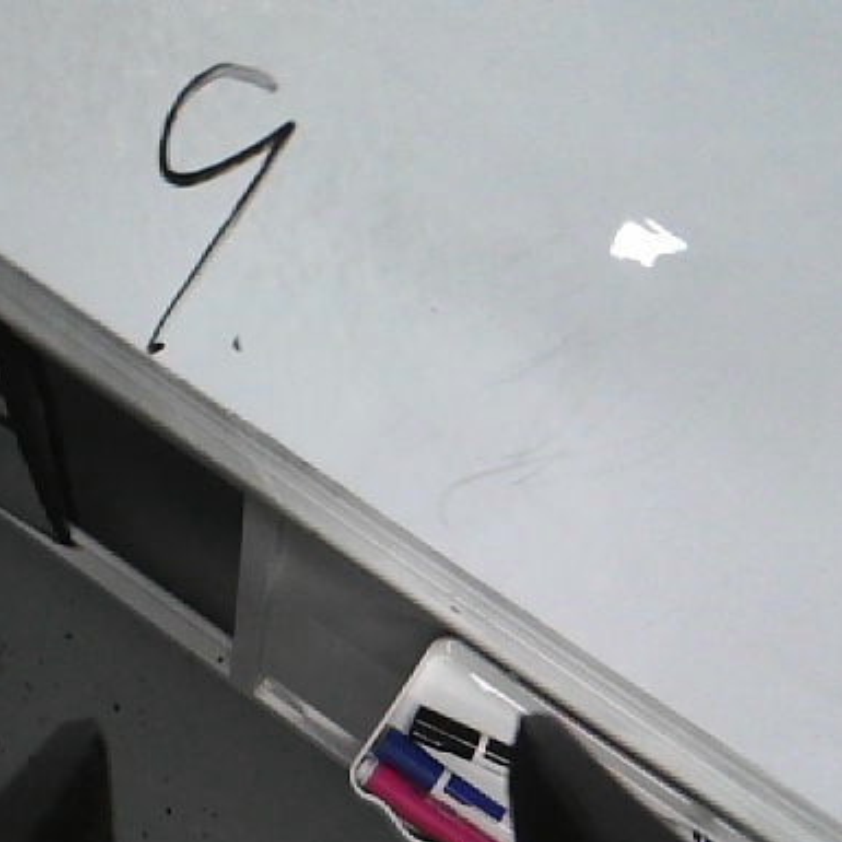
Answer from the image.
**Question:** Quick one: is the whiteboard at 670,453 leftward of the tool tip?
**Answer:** no

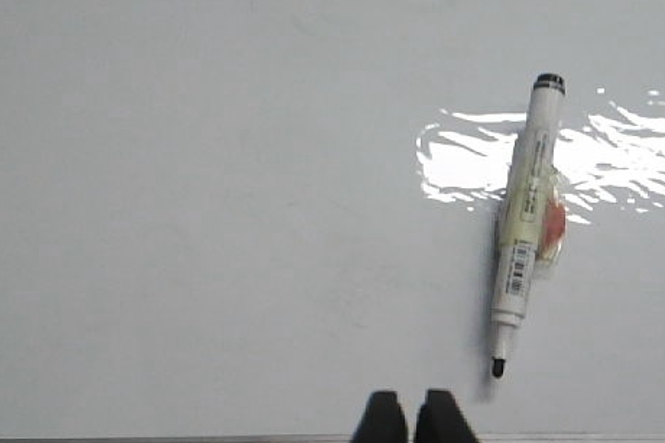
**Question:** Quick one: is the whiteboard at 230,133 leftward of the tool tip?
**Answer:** yes

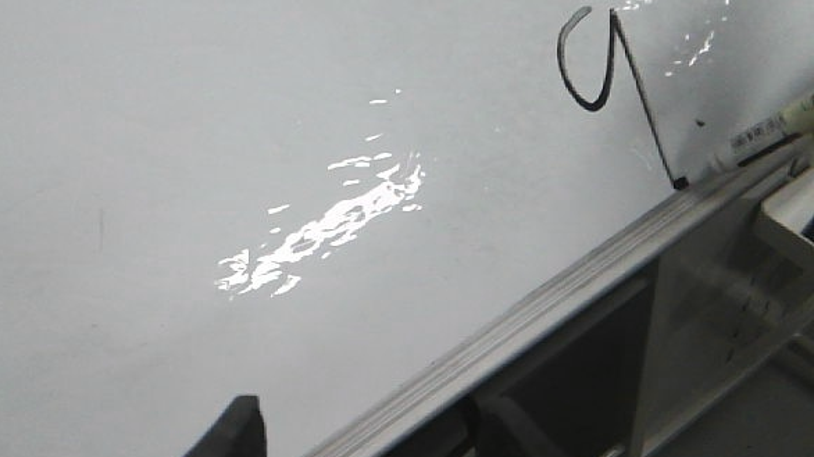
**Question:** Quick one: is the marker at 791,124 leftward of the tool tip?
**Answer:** no

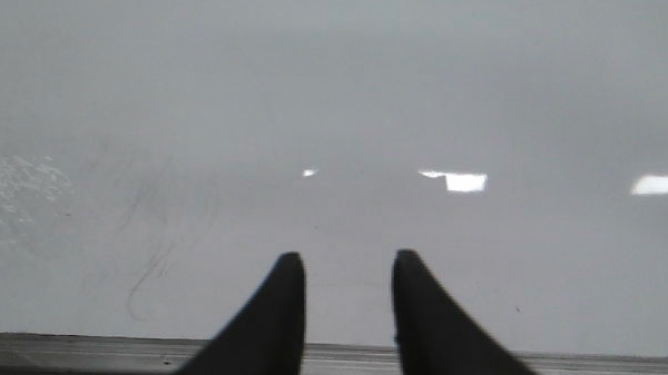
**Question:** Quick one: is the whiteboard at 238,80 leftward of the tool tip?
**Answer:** yes

